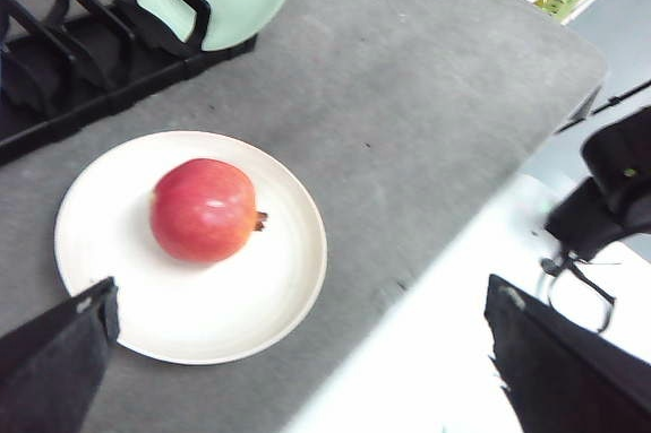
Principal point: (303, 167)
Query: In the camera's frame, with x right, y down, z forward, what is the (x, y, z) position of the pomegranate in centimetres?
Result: (-7.0, 3.5, 36.2)
